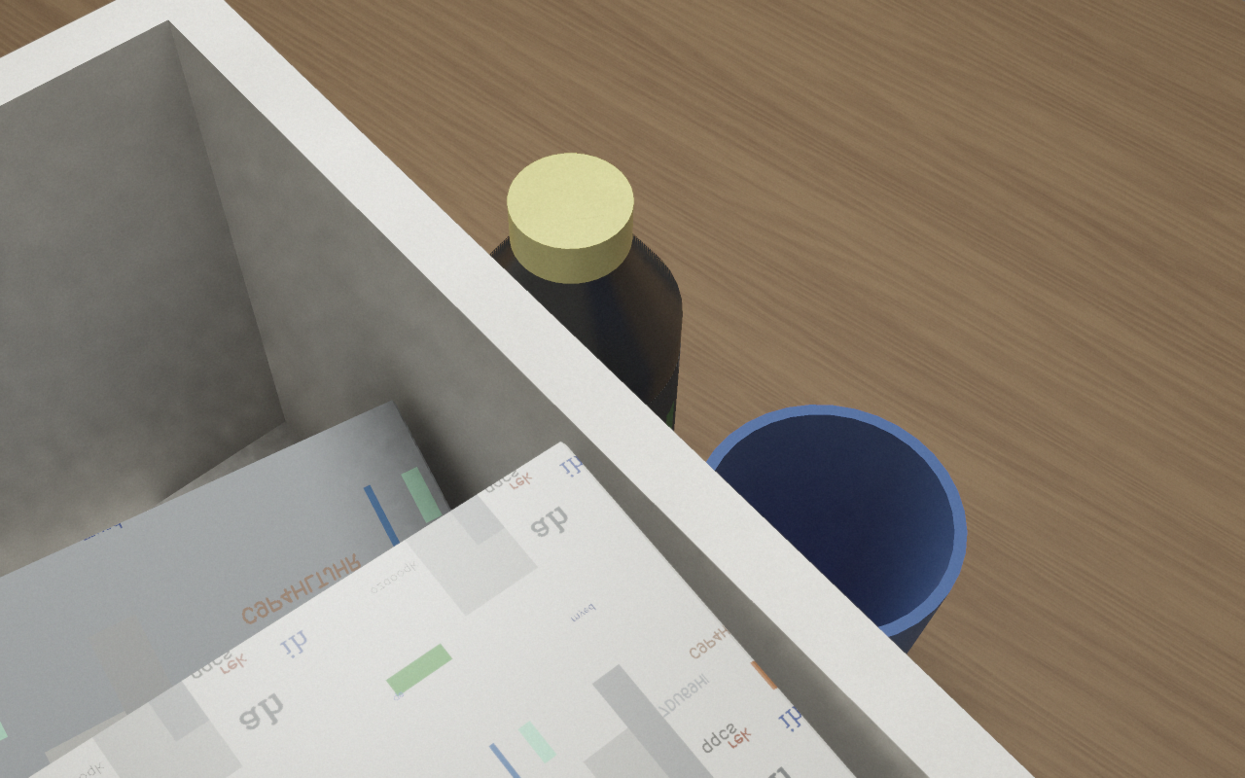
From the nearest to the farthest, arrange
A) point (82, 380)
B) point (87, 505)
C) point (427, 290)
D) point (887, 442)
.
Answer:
point (427, 290) < point (887, 442) < point (82, 380) < point (87, 505)

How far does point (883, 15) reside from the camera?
0.613m

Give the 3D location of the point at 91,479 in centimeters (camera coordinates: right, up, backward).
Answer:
(-15.2, -2.6, -45.2)

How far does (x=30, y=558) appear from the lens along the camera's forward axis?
1.497ft

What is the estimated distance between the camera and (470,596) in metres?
0.273

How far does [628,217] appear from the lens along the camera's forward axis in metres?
0.371

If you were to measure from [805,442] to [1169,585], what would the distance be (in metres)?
0.144

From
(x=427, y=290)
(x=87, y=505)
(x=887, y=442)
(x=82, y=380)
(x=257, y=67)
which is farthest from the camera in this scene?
(x=87, y=505)

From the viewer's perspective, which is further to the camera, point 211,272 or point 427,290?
point 211,272

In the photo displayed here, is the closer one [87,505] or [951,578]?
[951,578]

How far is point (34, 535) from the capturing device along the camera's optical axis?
1.478 feet

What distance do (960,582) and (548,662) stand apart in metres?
0.234

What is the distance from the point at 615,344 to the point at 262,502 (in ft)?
0.311

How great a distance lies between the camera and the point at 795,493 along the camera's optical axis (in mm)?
419

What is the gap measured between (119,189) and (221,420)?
0.352 feet

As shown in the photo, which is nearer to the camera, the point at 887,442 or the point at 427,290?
the point at 427,290

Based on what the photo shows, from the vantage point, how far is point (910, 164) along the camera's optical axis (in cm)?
56.9

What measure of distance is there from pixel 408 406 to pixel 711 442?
143mm

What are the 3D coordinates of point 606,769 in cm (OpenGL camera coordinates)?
(-0.3, -6.3, -26.1)

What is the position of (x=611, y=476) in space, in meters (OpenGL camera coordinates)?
(-0.002, -0.017, -0.300)

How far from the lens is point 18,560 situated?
45.3 cm

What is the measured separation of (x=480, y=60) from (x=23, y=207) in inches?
10.08

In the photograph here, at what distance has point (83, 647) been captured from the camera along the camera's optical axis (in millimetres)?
323
